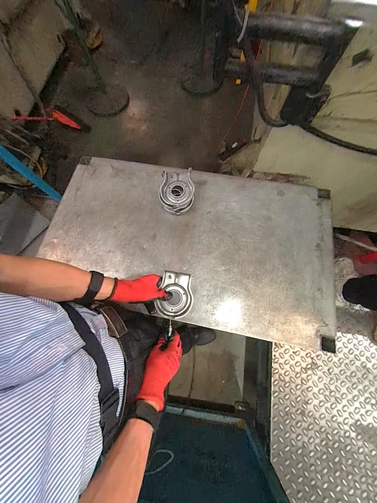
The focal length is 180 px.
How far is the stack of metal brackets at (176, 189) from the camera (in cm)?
57.8
